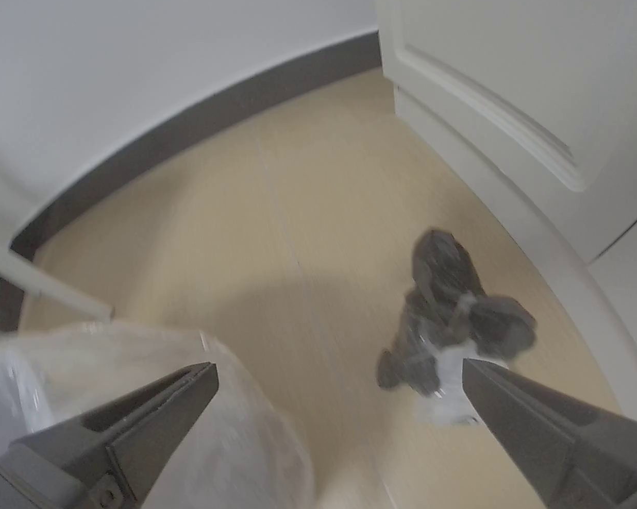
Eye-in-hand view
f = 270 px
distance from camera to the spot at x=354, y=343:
288 mm.
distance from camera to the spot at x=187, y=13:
347 mm.
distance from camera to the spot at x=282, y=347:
307 mm.
